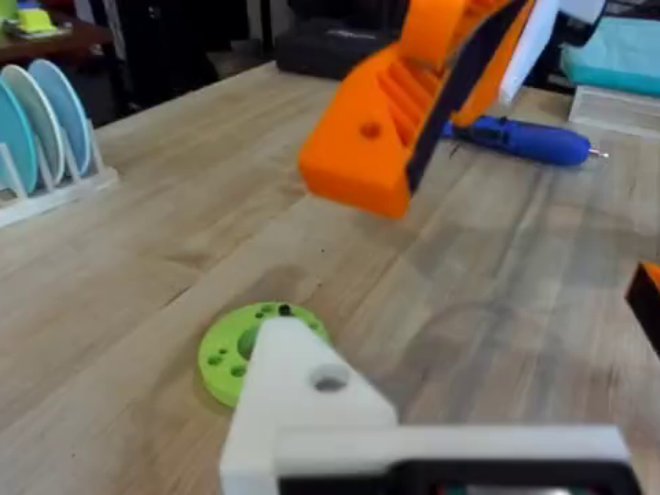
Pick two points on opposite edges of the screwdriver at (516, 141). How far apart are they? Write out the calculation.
Actual size ≈ 4.4 cm
Endpoints: (514, 156), (520, 122)
Apparent size = √((520 − 514)² + (156 − 122)²) = 35 px
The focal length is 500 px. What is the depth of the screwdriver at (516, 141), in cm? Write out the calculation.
Distance from the camera = focal length × actual size ÷ apparent size = 500 × 4.4 ÷ 35 = 62.9 cm
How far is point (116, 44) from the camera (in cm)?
244.5
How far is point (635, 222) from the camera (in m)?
0.56
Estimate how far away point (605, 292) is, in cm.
45.7
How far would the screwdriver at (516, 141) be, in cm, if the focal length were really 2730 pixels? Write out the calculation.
Distance from the camera = focal length × actual size ÷ apparent size = 2730 × 4.4 ÷ 35 = 343.2 cm
